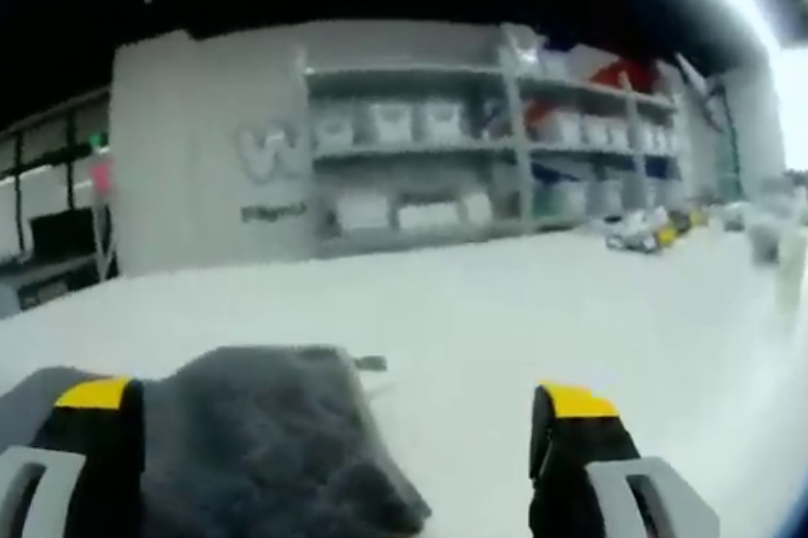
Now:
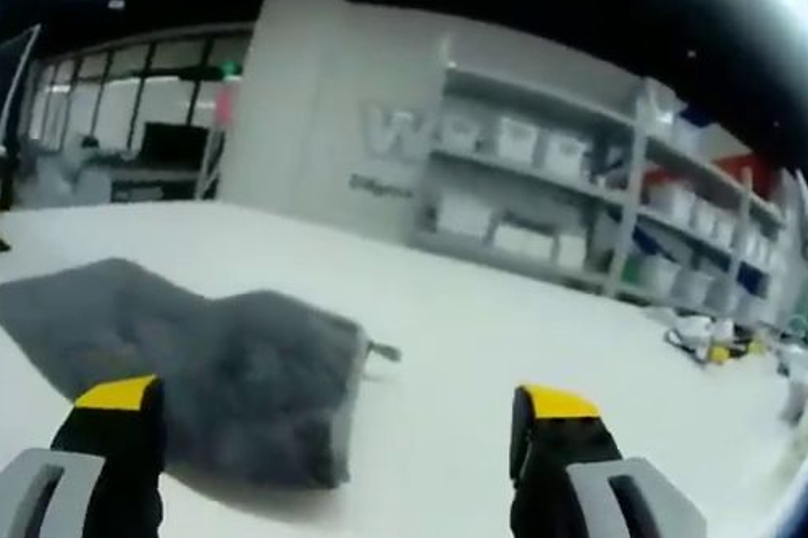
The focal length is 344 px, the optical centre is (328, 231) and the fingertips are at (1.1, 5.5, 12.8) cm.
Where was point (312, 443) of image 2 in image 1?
[368, 495]
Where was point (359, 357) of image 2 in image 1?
[354, 380]
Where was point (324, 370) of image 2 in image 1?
[327, 410]
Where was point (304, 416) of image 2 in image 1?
[340, 470]
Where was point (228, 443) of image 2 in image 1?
out of view
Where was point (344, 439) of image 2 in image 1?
[398, 473]
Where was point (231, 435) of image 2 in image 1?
[272, 530]
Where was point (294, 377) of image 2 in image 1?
[300, 431]
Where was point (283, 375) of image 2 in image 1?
[287, 435]
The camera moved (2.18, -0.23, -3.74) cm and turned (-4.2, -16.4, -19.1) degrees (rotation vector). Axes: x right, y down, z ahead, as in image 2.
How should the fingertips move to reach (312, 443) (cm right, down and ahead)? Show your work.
Match in image 1: (368, 495)
Lens distortion: too large to triangulate
Depth by eye ≈ 15.3 cm
Right of the camera ≈ -0.8 cm
Down from the camera ≈ 11.0 cm
From the fingertips = (right, down, depth) − fingertips = (-0.8, 11.0, 15.3) − (1.1, 5.5, 12.8) = (-1.9, 5.5, 2.5) cm
Between the fingers? no
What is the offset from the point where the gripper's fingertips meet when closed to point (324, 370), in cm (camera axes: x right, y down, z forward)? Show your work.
Match in image 1: (327, 410)
Lens distortion: too large to triangulate
Depth by eye ≈ 21.6 cm
Right of the camera ≈ -0.3 cm
Down from the camera ≈ 9.3 cm
From the fingertips = (right, down, depth) − fingertips = (-0.3, 9.3, 21.6) − (1.1, 5.5, 12.8) = (-1.4, 3.8, 8.8) cm
Between the fingers? no
